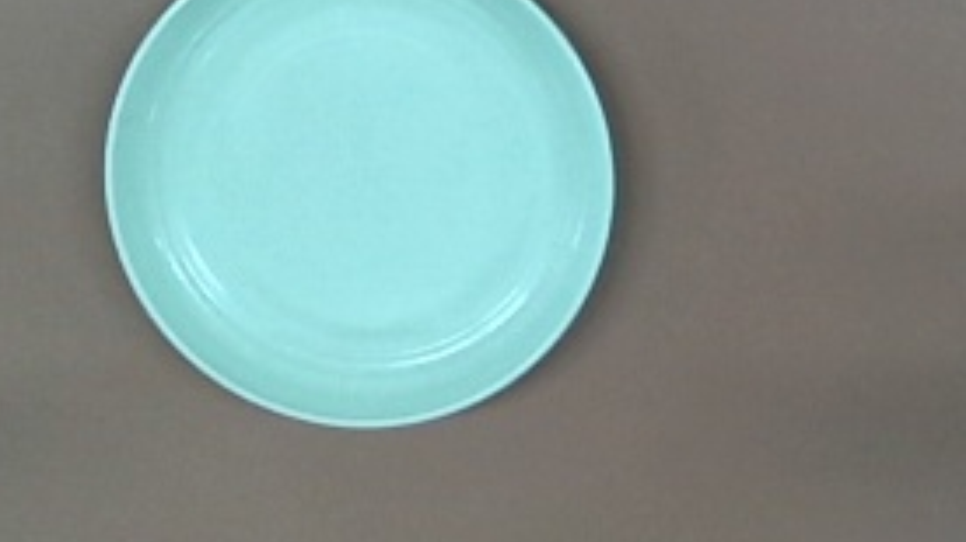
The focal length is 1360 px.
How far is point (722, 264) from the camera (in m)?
0.56
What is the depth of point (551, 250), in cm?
54.3
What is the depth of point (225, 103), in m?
0.54
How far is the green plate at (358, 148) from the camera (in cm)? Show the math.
Physical size ≈ 19.9 cm
Opposite edges: (106, 178), (614, 178)
Size in the image = 614 - 106 = 508 px
Distance = focal length · physical size / size in the image = 1360 · 19.9 / 508 = 53.3 cm
